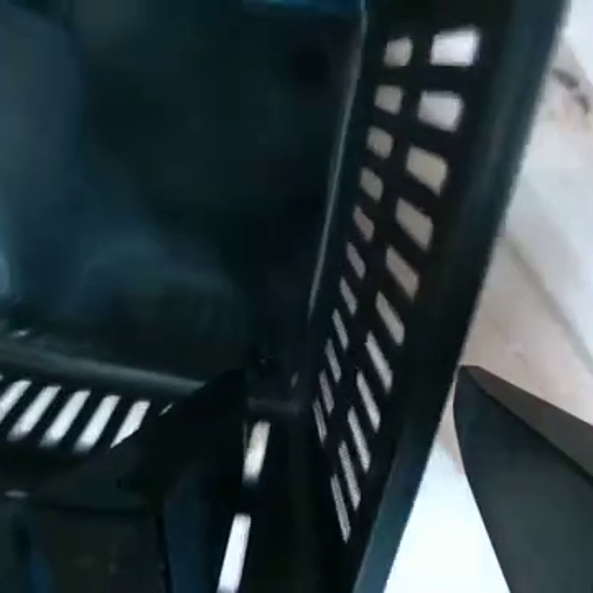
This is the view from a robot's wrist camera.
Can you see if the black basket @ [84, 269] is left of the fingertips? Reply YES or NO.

YES

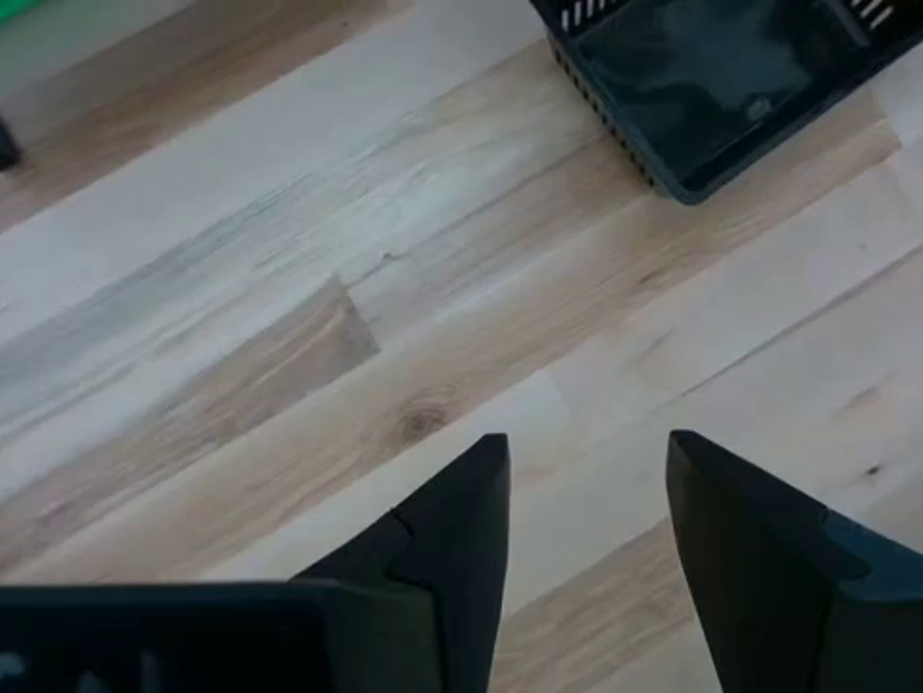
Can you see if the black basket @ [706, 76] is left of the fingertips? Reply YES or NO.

NO

